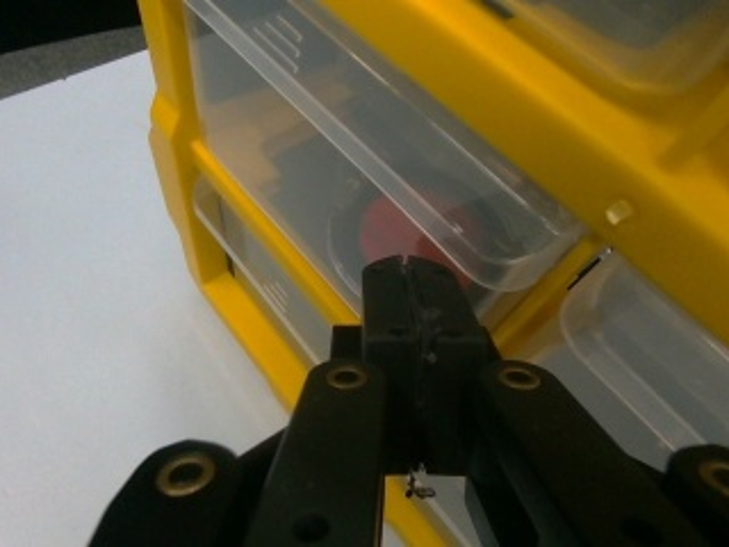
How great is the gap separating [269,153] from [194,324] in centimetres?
14.6

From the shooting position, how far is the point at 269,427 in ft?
0.792

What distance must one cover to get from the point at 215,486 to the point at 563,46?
0.222ft

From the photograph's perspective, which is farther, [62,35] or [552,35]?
[62,35]

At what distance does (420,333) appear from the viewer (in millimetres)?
83

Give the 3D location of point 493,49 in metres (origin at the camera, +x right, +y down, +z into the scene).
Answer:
(0.017, -0.029, 0.065)

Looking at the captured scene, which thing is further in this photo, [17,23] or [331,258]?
[17,23]

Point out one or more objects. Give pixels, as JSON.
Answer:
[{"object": "clear drawer", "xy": [374, 160]}]

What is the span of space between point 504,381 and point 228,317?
19.1 centimetres

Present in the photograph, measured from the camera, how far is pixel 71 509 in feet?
0.691

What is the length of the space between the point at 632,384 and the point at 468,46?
0.050 m

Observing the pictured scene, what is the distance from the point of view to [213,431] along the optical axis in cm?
23.6

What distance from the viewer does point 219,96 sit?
150 mm

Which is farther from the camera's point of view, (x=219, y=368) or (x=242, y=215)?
(x=219, y=368)

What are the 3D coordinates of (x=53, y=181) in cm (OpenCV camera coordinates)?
(-18.9, -5.6, 29.4)

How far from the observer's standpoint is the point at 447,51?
0.224 feet

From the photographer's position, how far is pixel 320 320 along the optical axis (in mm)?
165

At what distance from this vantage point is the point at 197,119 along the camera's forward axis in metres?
0.164
